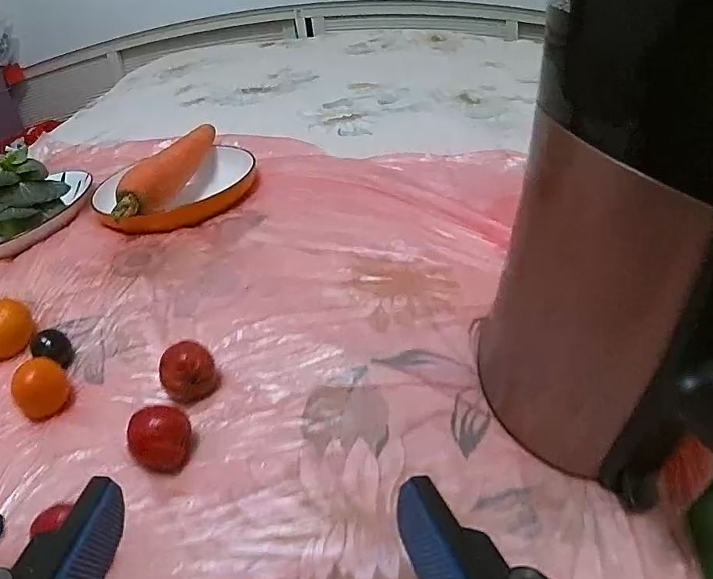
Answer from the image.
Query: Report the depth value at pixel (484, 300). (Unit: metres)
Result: roughly 0.320 m
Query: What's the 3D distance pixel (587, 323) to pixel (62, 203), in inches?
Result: roughly 19.3 in
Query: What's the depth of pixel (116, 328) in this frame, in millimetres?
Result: roughly 293 mm
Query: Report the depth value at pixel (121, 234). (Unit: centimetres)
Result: roughly 40.5 cm
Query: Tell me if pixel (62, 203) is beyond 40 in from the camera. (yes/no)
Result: no
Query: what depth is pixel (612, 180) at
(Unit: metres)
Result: roughly 0.156 m
